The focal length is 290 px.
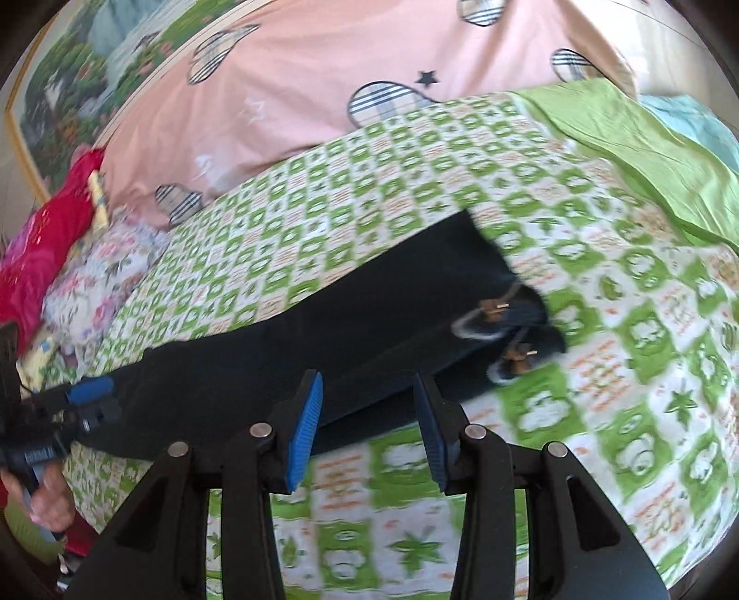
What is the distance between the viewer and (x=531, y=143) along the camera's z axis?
305mm

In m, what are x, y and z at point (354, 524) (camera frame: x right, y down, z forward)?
(-0.006, 0.120, 0.121)

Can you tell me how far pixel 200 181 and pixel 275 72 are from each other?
303mm

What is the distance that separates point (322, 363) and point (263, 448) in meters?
0.126

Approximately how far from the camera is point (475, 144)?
1.156 feet

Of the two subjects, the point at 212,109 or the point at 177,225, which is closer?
the point at 212,109

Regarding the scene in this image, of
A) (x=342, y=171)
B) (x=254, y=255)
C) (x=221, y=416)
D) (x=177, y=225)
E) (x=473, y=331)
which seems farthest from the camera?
(x=177, y=225)

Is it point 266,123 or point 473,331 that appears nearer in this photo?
point 473,331

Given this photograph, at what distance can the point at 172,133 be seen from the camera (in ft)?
1.470

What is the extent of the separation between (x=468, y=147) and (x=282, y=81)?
386mm

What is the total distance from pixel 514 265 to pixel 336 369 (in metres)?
0.150

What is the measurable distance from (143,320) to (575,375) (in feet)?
2.053

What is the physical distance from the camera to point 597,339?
0.404ft

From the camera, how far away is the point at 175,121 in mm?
432

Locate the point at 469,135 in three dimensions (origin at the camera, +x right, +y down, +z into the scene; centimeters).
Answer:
(16.2, -26.5, 36.8)

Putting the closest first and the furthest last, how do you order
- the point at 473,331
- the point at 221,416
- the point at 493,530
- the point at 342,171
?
the point at 493,530, the point at 473,331, the point at 221,416, the point at 342,171

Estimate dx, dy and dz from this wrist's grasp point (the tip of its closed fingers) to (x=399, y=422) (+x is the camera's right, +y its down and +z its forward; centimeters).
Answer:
(1.8, 3.0, 2.1)

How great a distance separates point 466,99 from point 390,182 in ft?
0.897

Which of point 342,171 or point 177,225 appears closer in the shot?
point 342,171

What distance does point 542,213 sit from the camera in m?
0.218

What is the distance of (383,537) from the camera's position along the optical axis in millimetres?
109

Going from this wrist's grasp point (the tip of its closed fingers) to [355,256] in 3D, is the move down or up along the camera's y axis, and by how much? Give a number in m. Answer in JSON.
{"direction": "up", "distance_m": 0.087}

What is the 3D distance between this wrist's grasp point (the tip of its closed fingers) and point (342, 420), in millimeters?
50

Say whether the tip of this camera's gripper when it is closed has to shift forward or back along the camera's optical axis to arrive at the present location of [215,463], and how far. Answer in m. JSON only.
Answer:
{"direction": "back", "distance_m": 0.064}

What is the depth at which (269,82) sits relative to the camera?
0.413 metres

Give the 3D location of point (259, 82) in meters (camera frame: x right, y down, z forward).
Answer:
(-0.215, -0.444, 0.410)

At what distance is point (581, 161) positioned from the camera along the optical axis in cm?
23.5
